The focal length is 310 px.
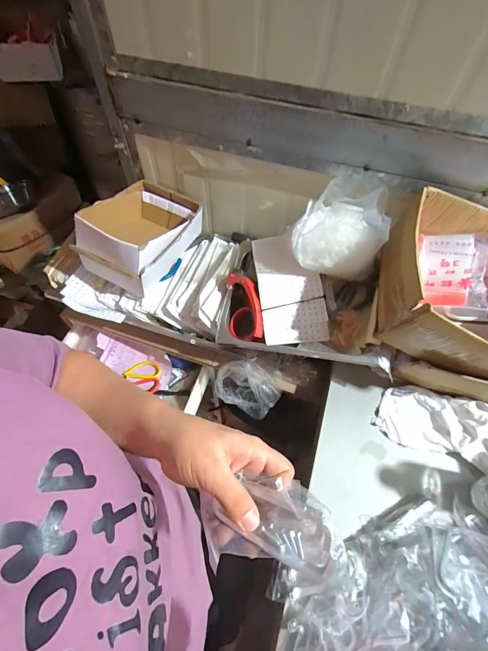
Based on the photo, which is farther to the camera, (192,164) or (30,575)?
(192,164)

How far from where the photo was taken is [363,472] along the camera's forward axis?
53.4 cm

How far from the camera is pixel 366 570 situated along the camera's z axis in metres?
0.441

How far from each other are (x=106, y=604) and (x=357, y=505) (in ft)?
1.372

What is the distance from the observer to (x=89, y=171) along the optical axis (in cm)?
160.1

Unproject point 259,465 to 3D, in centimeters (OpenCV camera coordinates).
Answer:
(1.3, 11.9, 26.2)

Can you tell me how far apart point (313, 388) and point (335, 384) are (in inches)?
2.88

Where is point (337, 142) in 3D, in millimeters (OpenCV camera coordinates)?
(168, -329, 556)

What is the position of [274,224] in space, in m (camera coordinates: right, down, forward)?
(0.075, -0.246, 0.753)

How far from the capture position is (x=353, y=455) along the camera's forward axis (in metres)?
0.547

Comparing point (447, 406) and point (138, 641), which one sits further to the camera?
point (447, 406)

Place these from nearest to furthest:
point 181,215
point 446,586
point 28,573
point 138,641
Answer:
point 28,573 < point 138,641 < point 446,586 < point 181,215

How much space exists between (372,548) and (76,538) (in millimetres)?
440

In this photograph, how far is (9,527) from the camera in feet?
0.605

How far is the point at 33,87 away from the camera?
45.13 inches

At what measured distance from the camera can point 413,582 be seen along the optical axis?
41.3cm

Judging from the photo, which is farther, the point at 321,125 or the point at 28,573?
the point at 321,125

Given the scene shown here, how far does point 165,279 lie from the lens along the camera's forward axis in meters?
0.724

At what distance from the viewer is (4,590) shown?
6.67 inches

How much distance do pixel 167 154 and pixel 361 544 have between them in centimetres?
82.6

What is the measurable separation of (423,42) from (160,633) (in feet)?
2.392

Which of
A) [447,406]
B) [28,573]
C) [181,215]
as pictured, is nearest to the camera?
[28,573]
